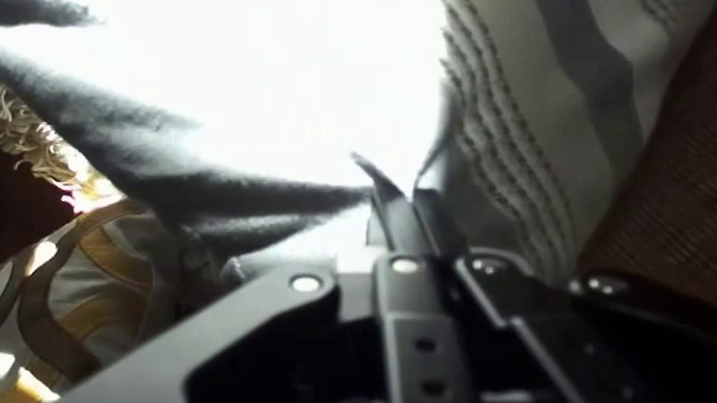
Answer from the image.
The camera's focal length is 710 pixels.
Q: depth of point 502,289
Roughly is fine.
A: 5 inches.
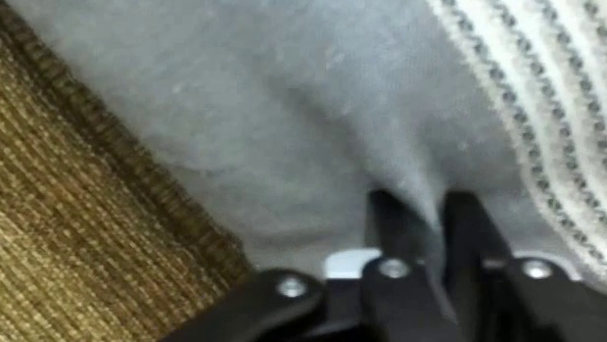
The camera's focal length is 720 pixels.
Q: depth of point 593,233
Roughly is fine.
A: 6 inches.
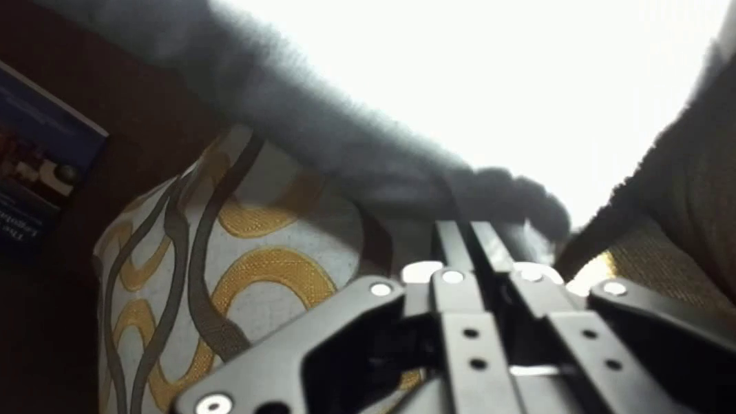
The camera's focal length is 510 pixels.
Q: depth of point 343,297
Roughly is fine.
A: 5 inches.
